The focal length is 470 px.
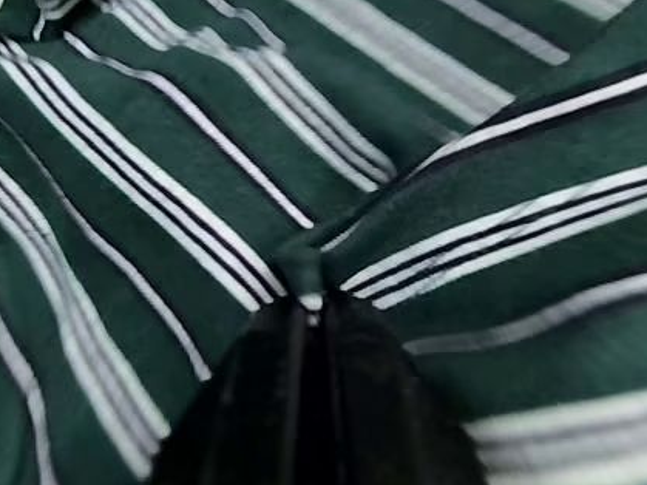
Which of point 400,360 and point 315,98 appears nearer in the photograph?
point 400,360

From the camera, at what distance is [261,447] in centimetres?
6.1

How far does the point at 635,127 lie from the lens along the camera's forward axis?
3.41 inches

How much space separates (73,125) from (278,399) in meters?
0.106

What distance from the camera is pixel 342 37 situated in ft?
0.395

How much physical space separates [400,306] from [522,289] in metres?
0.025

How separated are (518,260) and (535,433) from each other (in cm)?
3.0

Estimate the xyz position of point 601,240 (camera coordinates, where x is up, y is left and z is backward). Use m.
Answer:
(0.000, -0.049, -0.083)

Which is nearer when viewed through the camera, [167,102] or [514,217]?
[514,217]

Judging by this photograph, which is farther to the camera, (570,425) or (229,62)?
(229,62)

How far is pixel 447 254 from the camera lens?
9.7cm

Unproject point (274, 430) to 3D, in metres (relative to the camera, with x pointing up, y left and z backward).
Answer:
(-0.025, 0.007, -0.062)

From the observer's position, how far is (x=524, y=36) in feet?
0.354

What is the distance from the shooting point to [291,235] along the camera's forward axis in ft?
0.338

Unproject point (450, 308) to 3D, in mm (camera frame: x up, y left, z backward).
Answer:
(-12, -24, -88)

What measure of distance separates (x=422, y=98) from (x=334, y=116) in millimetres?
22

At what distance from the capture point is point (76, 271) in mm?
120

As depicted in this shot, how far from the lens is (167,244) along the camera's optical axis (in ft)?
0.359

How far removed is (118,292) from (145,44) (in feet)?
0.253

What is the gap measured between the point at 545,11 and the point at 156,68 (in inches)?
3.97

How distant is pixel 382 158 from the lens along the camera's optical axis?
112 mm
